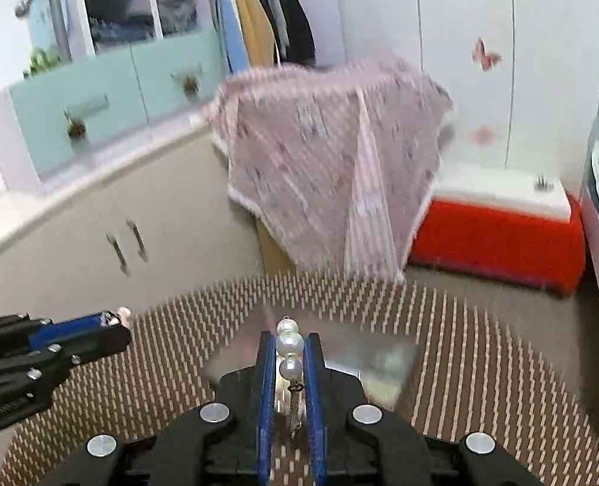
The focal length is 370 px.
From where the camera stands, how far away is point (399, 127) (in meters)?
1.074

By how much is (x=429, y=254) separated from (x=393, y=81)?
704 mm

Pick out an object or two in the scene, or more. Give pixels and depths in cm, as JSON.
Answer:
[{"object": "box", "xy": [371, 359], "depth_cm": 26.0}]

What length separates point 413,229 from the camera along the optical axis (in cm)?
129.5

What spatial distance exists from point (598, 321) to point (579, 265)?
25.8 cm

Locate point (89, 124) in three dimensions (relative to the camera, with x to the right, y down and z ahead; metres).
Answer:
(-0.527, -0.305, 0.784)

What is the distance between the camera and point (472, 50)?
1.208 metres

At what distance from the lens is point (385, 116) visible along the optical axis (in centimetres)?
96.4

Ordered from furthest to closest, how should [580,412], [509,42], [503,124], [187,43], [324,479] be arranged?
[503,124], [509,42], [187,43], [580,412], [324,479]

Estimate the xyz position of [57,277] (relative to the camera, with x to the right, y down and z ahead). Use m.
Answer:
(-0.539, 0.074, 0.687)

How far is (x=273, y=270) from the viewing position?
53.72 inches

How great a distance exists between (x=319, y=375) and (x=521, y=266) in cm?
141.6

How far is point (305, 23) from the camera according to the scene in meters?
1.317

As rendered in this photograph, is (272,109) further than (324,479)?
Yes

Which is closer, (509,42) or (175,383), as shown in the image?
(175,383)

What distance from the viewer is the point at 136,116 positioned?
0.907 m

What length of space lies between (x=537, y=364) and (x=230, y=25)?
1243 mm

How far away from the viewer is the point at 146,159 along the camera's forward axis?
2.836ft
